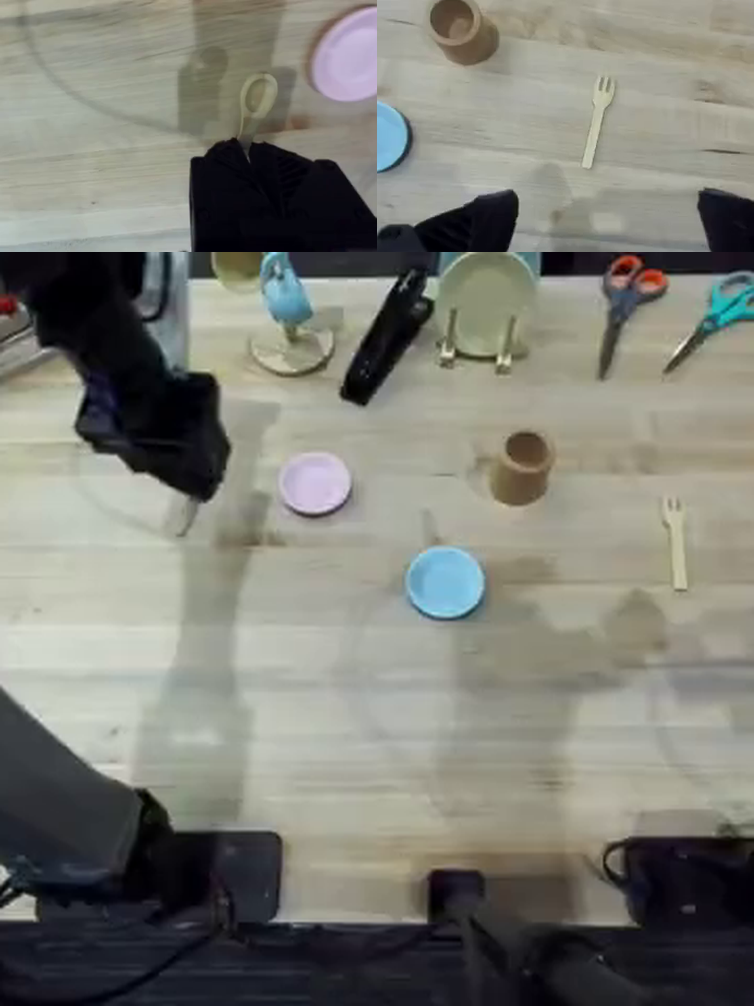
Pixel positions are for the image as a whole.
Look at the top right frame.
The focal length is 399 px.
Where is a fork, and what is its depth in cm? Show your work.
Position in the image: (597, 122)
Edges: (588, 167), (607, 75)
Size in pixels = sqrt((607 - 588)**2 + (167 - 75)**2) = 94 px
Physical size ~ 11.2 cm
Depth = focal length * physical size / size in pixels = 399 * 11.2 / 94 = 47.5 cm
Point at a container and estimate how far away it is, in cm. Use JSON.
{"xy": [460, 27], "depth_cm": 44.4}
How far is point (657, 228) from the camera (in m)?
0.467
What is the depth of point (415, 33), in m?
0.461
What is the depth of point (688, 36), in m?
0.491
